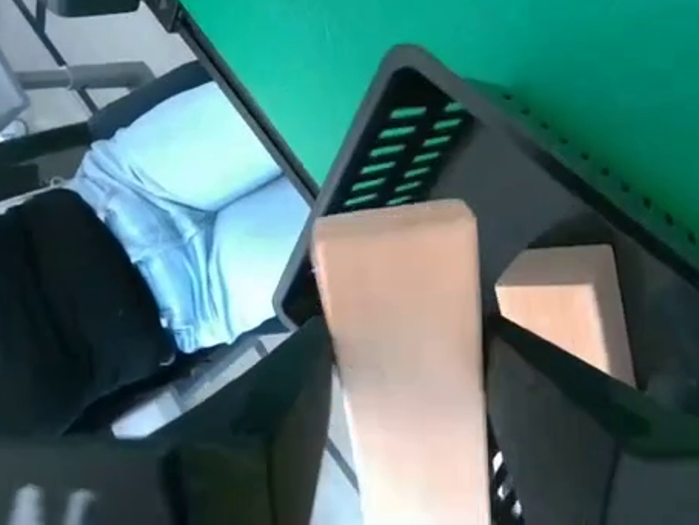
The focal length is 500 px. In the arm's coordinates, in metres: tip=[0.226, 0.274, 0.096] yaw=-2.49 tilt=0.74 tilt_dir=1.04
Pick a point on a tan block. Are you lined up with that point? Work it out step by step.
Tan block: pixel (402, 333)
Spot straight below the gripper: (401, 332)
Gap right in the picture ≈ 0.006 m
Gap up in the picture ≈ 0.011 m
Picture right, in the arm's axes = (cos(yaw), sin(yaw)) = (cos(-2.49), sin(-2.49)) = (-0.795, -0.606)
Picture up, in the arm's axes = (-sin(yaw), cos(yaw)) = (0.606, -0.795)
Move = gap right × picture right + gap up × picture up = 0.006 × (-0.795, -0.606) + 0.011 × (0.606, -0.795) = (0.002, -0.012) m
Goal = tip + move = (0.226, 0.274) + (0.002, -0.012) = (0.228, 0.262) m
Distance to move = √(0.002² + (-0.012)²) = 0.012 m
Lined up (within 0.02 m)? 0.012 < 0.02, so yes
